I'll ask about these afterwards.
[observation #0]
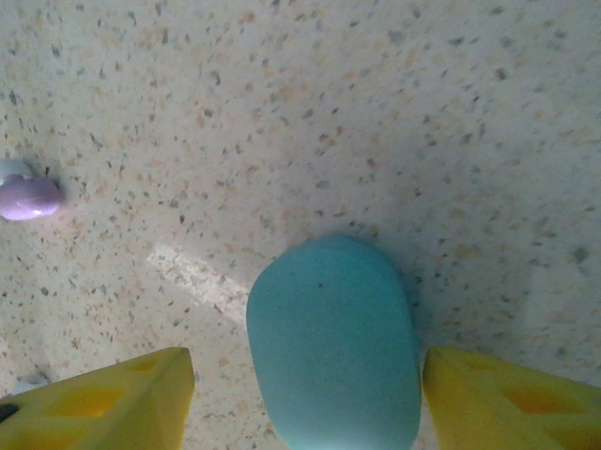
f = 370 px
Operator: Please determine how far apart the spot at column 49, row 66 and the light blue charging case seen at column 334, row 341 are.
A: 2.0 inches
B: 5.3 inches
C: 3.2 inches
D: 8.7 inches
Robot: B
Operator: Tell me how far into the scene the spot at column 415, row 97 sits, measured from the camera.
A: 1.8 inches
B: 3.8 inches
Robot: B
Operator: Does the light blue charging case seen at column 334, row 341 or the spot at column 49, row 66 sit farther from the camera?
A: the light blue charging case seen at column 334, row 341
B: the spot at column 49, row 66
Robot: B
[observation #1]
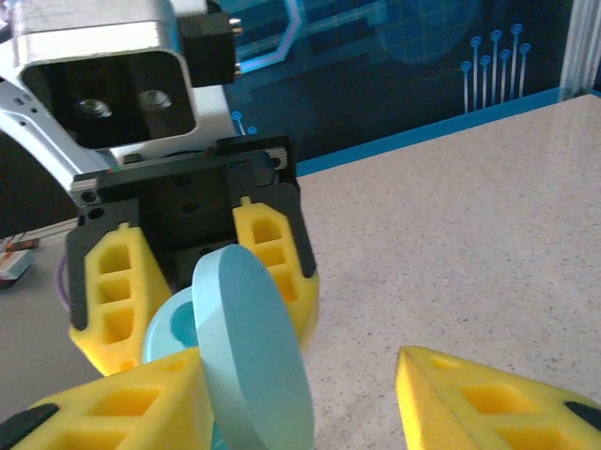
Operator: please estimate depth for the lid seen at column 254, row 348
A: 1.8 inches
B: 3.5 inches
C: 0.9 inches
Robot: B
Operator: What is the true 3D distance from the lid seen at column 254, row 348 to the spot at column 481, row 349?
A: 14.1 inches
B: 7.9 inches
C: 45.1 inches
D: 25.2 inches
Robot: A
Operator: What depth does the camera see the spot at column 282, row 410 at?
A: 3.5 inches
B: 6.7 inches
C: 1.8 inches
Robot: A
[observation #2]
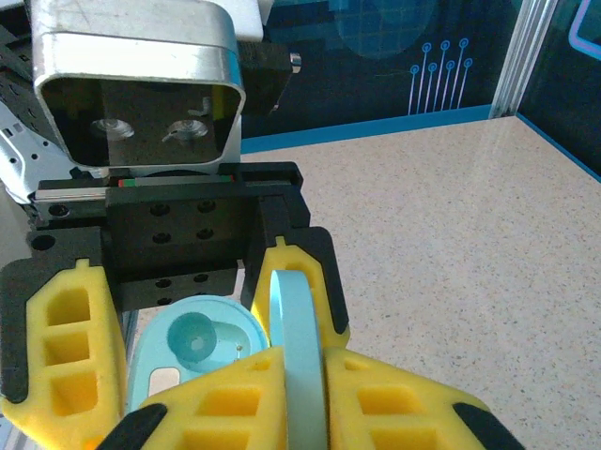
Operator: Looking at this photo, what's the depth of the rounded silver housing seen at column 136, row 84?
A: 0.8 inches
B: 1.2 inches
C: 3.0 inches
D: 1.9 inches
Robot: C
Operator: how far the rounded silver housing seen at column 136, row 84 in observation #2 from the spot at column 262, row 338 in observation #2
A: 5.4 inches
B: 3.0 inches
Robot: B
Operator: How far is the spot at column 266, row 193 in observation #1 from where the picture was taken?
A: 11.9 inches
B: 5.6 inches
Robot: B
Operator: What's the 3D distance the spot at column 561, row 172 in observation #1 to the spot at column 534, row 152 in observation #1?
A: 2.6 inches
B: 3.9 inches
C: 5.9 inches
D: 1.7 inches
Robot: A
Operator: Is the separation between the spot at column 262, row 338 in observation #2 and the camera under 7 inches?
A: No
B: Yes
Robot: B
